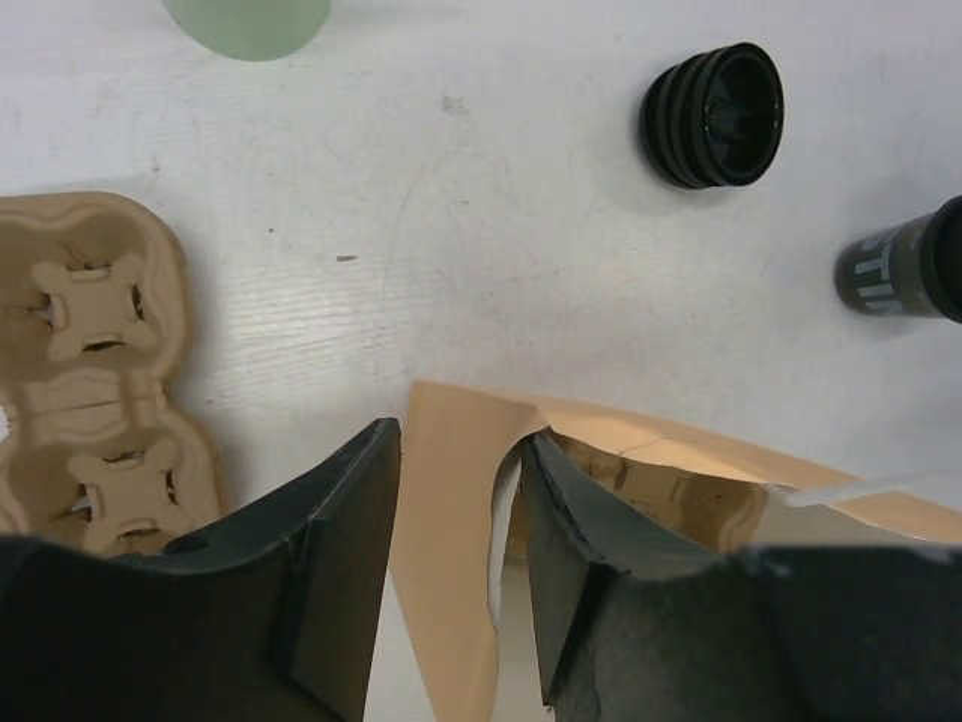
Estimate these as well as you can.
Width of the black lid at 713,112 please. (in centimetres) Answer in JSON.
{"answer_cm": 9.8}
